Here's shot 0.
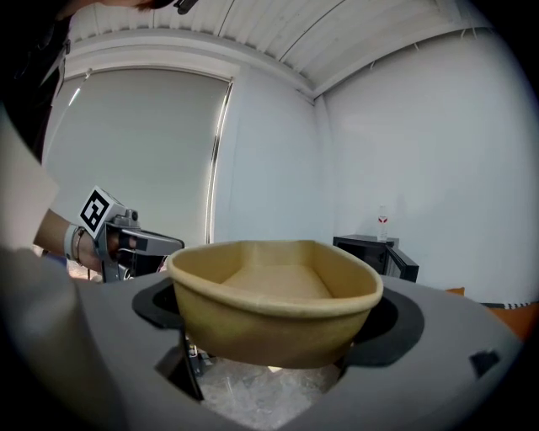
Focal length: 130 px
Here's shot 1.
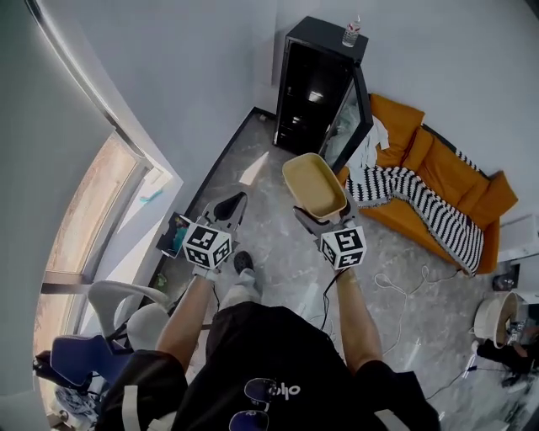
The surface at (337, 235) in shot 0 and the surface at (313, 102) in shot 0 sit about 166.1cm from each other.
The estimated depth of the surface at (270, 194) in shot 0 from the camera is 95.2cm.
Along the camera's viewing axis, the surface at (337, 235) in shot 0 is 114.4cm out.
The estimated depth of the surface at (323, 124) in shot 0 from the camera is 122.4cm.
